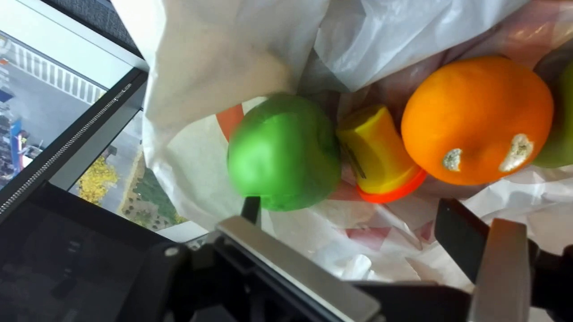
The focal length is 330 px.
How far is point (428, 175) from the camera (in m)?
0.268
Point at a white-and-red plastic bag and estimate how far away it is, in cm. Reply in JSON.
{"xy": [224, 67], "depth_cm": 17.3}
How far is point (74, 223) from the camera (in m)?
0.755
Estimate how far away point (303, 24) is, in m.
0.167
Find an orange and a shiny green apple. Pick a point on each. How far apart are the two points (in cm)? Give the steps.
Orange: pixel (476, 120), depth ≈ 16.5 cm
Shiny green apple: pixel (284, 154), depth ≈ 17.5 cm
Difference across the image ≈ 9.8 cm
Depth difference = 17.5 − 16.5 = 1.0 cm
Straight-line distance = √(difference across the image² + depth difference²) = √(9.8² + 1.0²) = 9.9 cm
